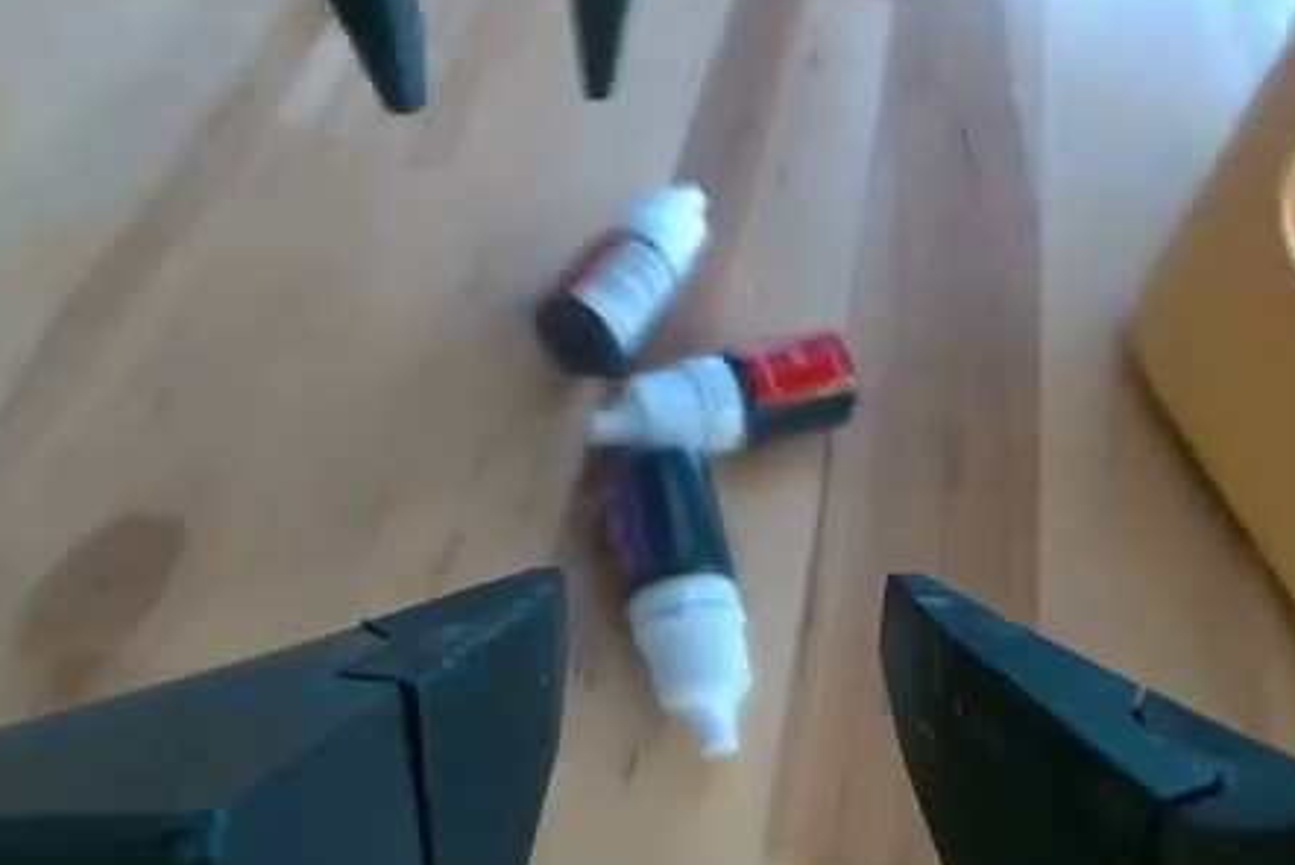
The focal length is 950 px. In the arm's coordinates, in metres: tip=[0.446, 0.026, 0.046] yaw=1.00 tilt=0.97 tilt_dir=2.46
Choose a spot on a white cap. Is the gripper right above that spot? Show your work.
White cap: pixel (684, 608)
Spot straight below the gripper: (672, 729)
Error right in the picture ≈ 0.001 m
Error up in the picture ≈ 0.016 m
Picture right, in the arm's axes = (cos(yaw), sin(yaw)) = (cos(1.00), sin(1.00)) = (0.540, 0.841)
Picture up, in the arm's axes = (-sin(yaw), cos(yaw)) = (-0.841, 0.540)
Move = error right × picture right + error up × picture up = 0.001 × (0.540, 0.841) + 0.016 × (-0.841, 0.540) = (-0.013, 0.009) m
New position = tip + move = (0.446, 0.026) + (-0.013, 0.009) = (0.433, 0.035) m
Length of the move = √((-0.013)² + 0.009²) = 0.016 m
Lined up (within 0.02 m)? 0.016 < 0.02, so yes
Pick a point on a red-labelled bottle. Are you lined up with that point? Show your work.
Red-labelled bottle: pixel (751, 397)
Spot straight below the gripper: (672, 729)
Error right in the picture ≈ 0.014 m
Error up in the picture ≈ 0.056 m
Picture right, in the arm's axes = (cos(yaw), sin(yaw)) = (cos(1.00), sin(1.00)) = (0.540, 0.841)
Picture up, in the arm's axes = (-sin(yaw), cos(yaw)) = (-0.841, 0.540)
Move = error right × picture right + error up × picture up = 0.014 × (0.540, 0.841) + 0.056 × (-0.841, 0.540) = (-0.040, 0.042) m
New position = tip + move = (0.446, 0.026) + (-0.040, 0.042) = (0.406, 0.068) m
Length of the move = √((-0.040)² + 0.042²) = 0.058 m
Lined up (within 0.02 m)? 0.058 ≥ 0.02, so no
